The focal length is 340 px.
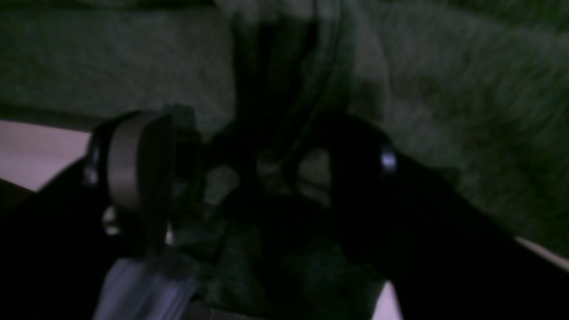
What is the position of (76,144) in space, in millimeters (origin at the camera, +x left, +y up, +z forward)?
(105, 8, 159)

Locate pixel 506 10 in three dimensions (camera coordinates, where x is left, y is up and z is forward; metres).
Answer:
(-0.068, 0.047, 0.113)

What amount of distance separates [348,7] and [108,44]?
7.8 centimetres

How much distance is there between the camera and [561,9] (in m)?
0.11

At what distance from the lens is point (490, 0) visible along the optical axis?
0.11 m

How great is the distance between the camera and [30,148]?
165 millimetres

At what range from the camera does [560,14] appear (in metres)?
0.11

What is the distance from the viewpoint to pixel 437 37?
11.0 centimetres

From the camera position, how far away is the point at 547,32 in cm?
11.4

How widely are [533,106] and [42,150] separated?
21.3 centimetres

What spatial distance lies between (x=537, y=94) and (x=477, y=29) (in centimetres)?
2.8

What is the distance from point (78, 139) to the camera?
15.7 centimetres

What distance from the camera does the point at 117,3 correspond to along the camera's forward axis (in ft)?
0.34

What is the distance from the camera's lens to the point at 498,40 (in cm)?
11.4

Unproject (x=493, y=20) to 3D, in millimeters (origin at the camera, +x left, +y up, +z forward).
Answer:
(-65, 44, 114)

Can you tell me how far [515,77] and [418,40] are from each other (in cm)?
3.4
